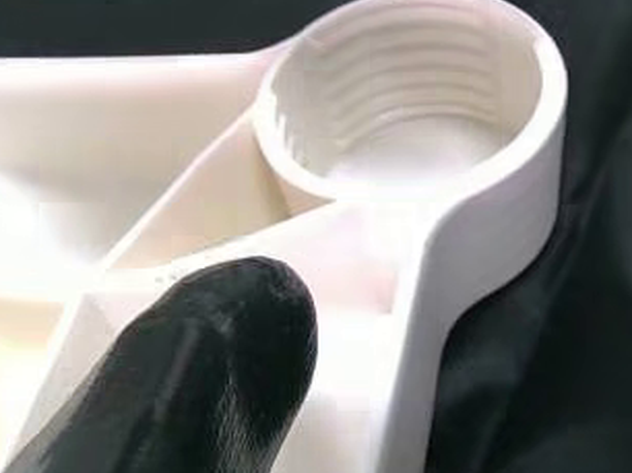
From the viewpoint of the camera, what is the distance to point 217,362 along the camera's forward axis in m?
0.076

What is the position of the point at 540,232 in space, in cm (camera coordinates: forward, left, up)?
(14.7, -4.0, 0.1)

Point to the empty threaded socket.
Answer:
[412, 102]

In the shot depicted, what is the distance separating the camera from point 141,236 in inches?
5.62

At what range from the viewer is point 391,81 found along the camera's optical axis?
17.1 centimetres

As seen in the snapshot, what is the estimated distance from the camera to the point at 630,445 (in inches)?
4.77

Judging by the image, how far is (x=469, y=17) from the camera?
15.9cm

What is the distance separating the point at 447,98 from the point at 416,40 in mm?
13

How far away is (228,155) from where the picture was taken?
0.154 metres

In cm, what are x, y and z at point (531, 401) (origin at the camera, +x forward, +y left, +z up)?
(13.3, -3.5, -2.7)

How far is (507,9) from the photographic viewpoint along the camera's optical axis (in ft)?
0.504

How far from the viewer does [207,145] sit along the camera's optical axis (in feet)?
0.548

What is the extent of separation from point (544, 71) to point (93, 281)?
0.082 metres

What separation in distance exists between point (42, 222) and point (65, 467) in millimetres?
129
